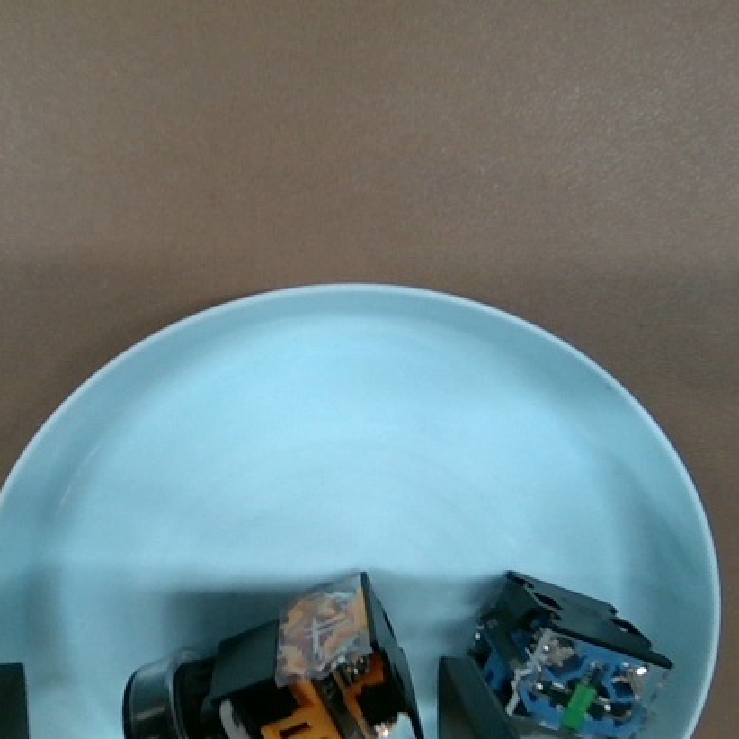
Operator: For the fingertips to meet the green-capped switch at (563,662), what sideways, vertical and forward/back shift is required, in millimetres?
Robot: Right 77 millimetres; up 3 millimetres; back 1 millimetre
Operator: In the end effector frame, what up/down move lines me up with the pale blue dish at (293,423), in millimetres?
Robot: Up 58 millimetres
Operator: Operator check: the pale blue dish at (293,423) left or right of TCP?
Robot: Right
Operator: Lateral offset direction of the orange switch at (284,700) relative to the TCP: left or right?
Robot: Right
